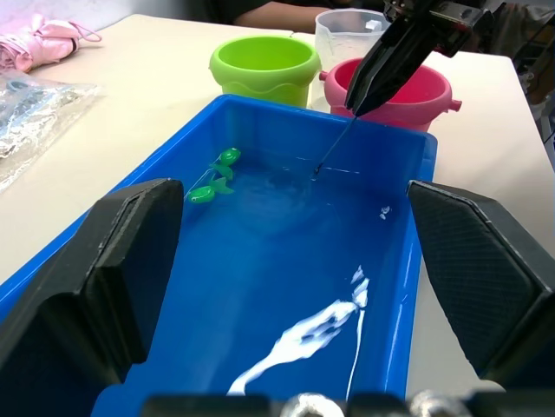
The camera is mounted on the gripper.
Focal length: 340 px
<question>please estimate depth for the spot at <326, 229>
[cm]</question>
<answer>27.0cm.</answer>
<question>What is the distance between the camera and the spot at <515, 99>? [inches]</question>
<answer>18.4in.</answer>
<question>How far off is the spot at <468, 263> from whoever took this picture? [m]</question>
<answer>0.071m.</answer>
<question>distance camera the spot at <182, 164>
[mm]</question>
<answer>265mm.</answer>
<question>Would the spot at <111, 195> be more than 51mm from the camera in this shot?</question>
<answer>Yes.</answer>
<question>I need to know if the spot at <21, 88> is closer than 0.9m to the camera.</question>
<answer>Yes.</answer>
